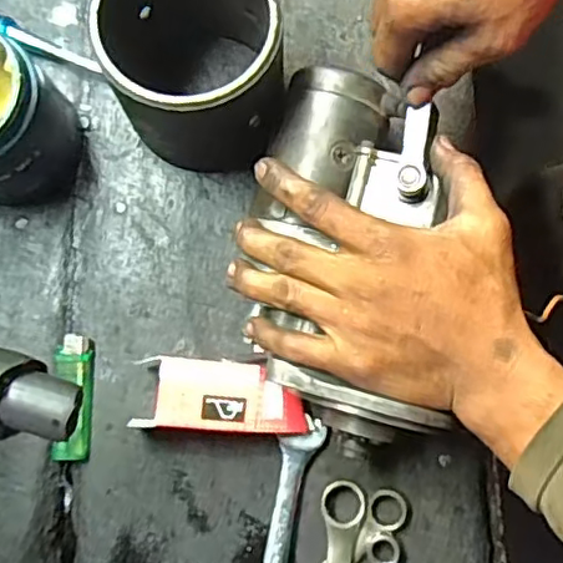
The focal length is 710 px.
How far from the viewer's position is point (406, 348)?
364 mm

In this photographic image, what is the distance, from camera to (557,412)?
1.124ft

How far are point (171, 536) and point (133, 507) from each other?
0.03m

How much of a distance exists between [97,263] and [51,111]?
108 mm

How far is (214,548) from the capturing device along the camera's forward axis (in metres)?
0.48

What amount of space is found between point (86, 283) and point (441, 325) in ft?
0.84

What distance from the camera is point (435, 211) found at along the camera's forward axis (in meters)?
0.41

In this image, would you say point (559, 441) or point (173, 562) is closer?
point (559, 441)

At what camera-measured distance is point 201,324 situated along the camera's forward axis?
496 millimetres

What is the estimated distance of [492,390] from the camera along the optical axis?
0.36m

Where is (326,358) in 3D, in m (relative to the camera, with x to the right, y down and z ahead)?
(0.024, 0.039, 0.374)

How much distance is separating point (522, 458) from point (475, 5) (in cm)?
21.9

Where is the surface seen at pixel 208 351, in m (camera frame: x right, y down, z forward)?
(-0.049, 0.046, 0.494)

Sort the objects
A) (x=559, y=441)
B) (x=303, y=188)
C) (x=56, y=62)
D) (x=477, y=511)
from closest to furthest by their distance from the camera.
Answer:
(x=559, y=441), (x=303, y=188), (x=477, y=511), (x=56, y=62)

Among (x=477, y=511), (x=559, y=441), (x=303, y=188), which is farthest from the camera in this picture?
(x=477, y=511)

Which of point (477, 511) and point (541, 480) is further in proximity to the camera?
point (477, 511)

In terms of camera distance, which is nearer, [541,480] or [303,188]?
[541,480]

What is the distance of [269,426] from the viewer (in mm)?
448

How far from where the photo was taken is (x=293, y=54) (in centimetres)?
51.5

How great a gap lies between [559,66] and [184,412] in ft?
4.02

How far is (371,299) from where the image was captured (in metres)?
0.36

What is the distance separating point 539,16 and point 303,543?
34.8cm

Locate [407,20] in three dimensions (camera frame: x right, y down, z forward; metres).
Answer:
(0.063, -0.130, 0.336)
